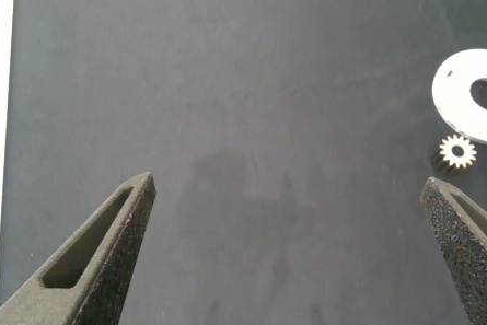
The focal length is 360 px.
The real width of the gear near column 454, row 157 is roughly 1.8 inches.
